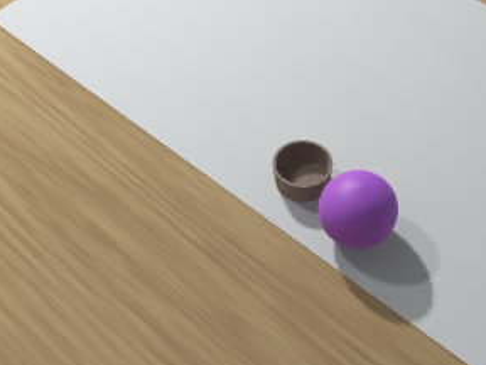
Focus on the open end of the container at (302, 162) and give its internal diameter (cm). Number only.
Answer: 2.9
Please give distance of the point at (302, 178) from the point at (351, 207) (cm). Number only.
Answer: 5.8
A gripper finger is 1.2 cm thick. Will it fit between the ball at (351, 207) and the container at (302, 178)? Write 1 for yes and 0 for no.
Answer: 0
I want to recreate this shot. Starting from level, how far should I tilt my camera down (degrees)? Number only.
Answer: 53
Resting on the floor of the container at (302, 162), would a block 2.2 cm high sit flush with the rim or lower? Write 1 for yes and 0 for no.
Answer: 0
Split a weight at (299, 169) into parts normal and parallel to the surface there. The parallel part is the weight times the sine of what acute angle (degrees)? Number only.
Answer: 0
